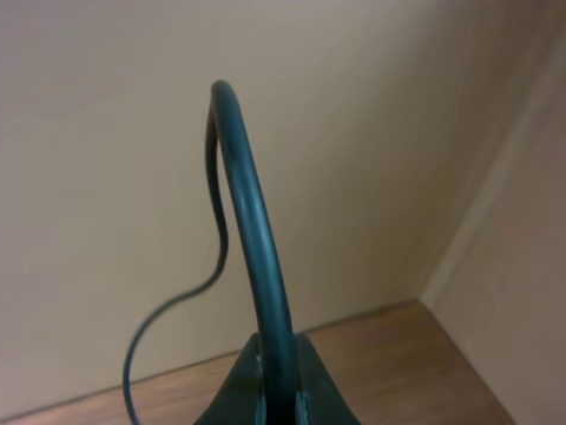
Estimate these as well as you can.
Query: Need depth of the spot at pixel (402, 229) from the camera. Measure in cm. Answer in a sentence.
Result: The spot at pixel (402, 229) sits about 55.5 cm away.
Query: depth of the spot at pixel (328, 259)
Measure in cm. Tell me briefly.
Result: Estimated at 54.0 cm.
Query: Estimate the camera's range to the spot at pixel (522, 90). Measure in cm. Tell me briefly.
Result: About 42.8 cm.
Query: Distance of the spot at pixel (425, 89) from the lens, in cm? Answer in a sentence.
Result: Its depth is about 40.7 cm.
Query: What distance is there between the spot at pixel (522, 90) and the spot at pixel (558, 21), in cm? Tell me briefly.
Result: Somewhere around 7.1 cm.
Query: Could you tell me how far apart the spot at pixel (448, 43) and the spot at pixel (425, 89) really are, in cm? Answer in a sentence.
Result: That's roughly 4.8 cm.
